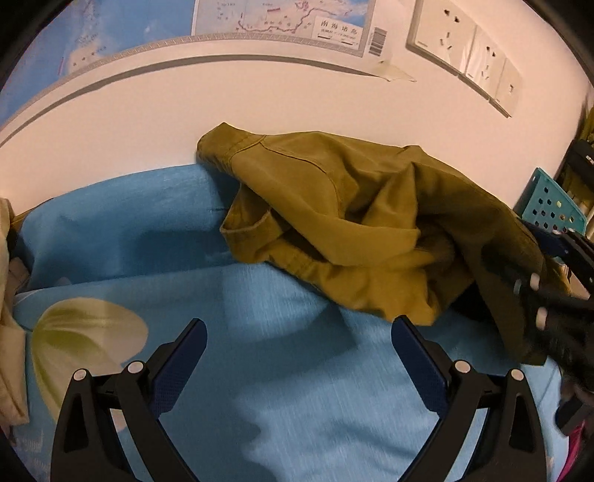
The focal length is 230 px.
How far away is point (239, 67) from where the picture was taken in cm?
11.5

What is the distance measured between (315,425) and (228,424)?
0.157ft

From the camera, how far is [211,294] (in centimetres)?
14.5

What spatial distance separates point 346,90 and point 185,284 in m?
0.193

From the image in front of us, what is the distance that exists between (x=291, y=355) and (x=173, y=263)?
0.115 metres

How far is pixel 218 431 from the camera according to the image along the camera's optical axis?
92mm

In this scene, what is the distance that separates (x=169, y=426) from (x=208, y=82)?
0.218m

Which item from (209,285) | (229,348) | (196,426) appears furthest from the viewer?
(209,285)

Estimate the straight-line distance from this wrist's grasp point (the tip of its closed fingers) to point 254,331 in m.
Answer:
0.029

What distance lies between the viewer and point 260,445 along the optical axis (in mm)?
92

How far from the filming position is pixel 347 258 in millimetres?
114

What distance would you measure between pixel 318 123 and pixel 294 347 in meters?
0.170

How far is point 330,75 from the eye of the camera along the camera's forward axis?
135 mm

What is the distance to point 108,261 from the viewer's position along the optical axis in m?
0.154

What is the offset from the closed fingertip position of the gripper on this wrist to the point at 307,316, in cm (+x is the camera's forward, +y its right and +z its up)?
(1.6, 0.7, -0.5)

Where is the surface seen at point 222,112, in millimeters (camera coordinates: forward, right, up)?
(139, -55, 105)

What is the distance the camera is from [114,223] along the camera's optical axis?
0.146m

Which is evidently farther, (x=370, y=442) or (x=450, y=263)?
(x=450, y=263)

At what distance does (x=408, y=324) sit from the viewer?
9.2 centimetres

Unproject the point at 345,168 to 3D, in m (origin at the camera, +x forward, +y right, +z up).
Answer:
(0.144, 0.033, 0.059)

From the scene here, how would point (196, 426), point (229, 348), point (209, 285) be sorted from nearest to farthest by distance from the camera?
1. point (196, 426)
2. point (229, 348)
3. point (209, 285)

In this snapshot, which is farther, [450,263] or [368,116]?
[368,116]

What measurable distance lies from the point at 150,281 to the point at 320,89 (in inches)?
7.63

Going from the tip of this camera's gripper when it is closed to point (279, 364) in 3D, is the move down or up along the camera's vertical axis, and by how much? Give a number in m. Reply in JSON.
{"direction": "down", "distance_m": 0.029}

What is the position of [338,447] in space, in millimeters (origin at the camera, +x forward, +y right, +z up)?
(95, 23, -108)

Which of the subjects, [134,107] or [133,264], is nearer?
[134,107]

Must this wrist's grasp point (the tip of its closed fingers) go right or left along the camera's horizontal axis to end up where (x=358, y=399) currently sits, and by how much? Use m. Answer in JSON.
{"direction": "right", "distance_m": 0.037}
